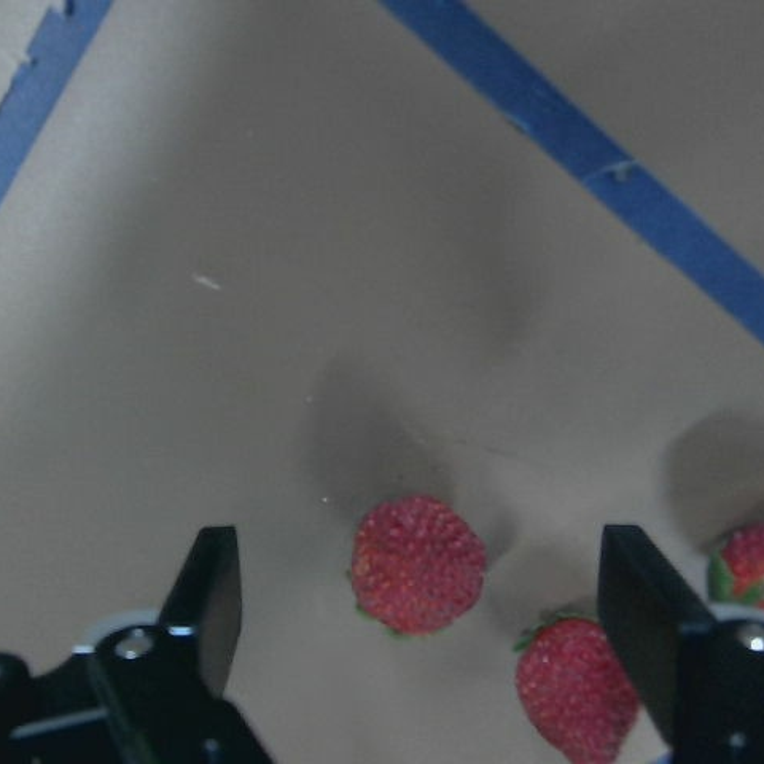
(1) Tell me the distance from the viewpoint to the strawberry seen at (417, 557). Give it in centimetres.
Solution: Somewhere near 16.1 centimetres.
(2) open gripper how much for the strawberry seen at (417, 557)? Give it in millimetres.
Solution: 30 millimetres or so.
